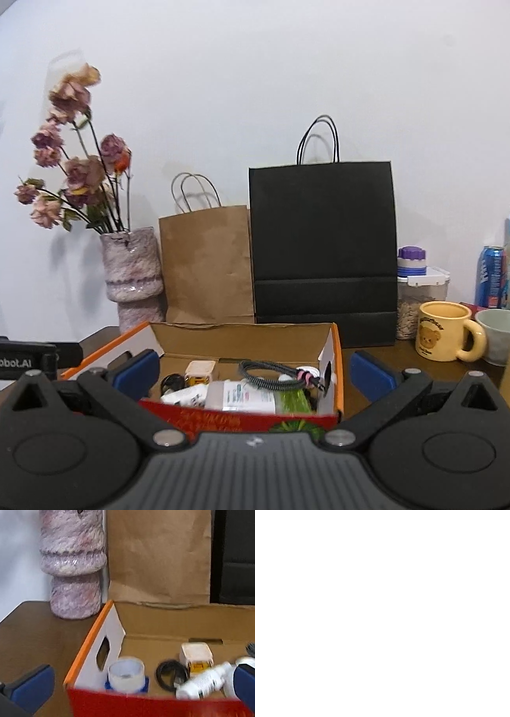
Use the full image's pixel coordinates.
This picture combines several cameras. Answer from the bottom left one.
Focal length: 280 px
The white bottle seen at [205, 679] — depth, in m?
roughly 0.336 metres

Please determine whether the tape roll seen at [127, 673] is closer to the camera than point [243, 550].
yep

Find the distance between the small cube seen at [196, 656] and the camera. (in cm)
roughly 37.7 centimetres

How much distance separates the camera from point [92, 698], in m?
roughly 0.263 metres

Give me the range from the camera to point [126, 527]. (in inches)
roughly 21.3 inches

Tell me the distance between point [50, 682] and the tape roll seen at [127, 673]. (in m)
roughly 0.206 metres

